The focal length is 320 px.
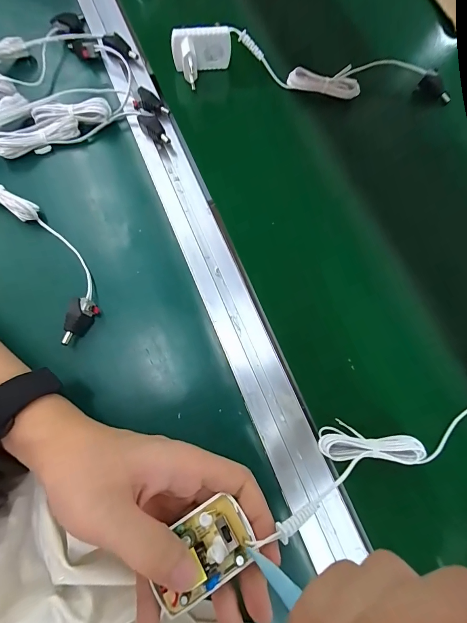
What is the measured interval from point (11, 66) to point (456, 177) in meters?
0.545

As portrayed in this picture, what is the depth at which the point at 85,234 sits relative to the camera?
29.6 cm

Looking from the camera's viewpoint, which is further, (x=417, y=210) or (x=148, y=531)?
(x=417, y=210)

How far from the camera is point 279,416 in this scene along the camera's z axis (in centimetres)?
26.5

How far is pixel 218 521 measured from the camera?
0.619ft

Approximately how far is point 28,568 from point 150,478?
10.2cm

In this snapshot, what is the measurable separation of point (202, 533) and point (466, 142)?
19.57 inches

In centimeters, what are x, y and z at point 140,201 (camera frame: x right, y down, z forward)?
(-8.8, -10.4, 30.7)

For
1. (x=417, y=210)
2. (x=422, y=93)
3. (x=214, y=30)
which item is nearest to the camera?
(x=214, y=30)

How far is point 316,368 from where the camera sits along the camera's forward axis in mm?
521

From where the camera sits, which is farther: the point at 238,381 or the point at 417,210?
the point at 417,210

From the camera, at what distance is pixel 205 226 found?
0.993 feet

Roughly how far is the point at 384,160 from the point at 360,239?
107mm

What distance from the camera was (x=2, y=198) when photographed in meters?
0.286

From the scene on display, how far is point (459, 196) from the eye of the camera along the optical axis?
43.6cm

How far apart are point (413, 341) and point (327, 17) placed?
2.043 ft

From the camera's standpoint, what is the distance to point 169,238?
304 millimetres

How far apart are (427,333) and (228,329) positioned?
370 millimetres

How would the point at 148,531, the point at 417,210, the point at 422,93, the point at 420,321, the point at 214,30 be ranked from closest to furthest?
1. the point at 148,531
2. the point at 214,30
3. the point at 422,93
4. the point at 417,210
5. the point at 420,321

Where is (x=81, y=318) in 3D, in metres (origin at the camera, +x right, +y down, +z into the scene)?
(-0.124, 0.006, 0.263)

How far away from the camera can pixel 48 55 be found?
13.23 inches

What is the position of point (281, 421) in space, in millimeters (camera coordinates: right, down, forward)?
(39, 89, 263)

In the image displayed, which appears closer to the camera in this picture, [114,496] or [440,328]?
[114,496]
